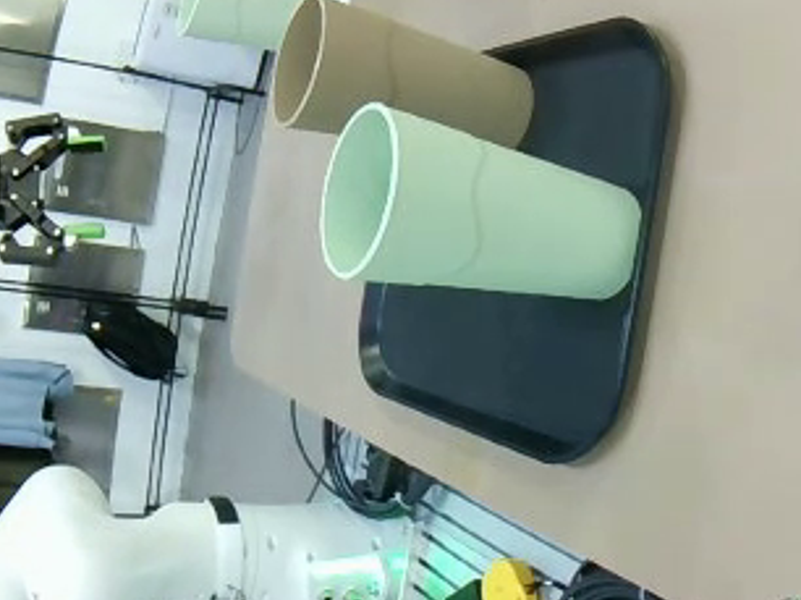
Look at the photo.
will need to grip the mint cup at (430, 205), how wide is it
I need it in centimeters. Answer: 7.3cm or so.
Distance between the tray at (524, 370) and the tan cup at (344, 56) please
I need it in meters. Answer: They're about 0.224m apart.
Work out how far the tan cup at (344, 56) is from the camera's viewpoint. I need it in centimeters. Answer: It's roughly 53.1cm from the lens.
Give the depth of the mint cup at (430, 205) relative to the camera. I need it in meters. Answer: The camera is 0.429m from the mint cup at (430, 205).
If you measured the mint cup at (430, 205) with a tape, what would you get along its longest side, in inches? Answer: I make the mint cup at (430, 205) about 6.8in.
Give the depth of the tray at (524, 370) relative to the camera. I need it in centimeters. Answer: Close to 60.0cm.
